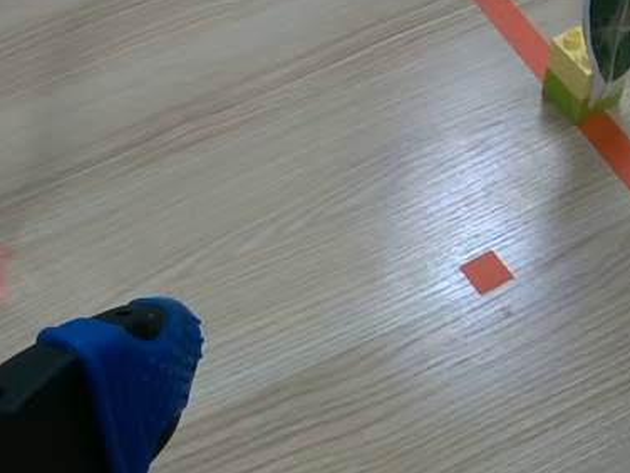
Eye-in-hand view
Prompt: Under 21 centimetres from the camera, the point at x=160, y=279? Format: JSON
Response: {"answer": false}

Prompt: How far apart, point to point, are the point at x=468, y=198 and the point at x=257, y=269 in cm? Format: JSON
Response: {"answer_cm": 12}

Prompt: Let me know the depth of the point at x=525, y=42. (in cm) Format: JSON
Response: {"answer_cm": 40}

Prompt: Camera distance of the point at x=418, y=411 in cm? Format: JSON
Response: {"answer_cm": 30}

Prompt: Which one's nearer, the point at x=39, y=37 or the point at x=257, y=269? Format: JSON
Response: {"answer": "point at x=257, y=269"}

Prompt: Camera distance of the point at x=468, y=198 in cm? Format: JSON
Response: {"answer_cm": 35}

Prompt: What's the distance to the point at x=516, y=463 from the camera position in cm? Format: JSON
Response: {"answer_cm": 28}

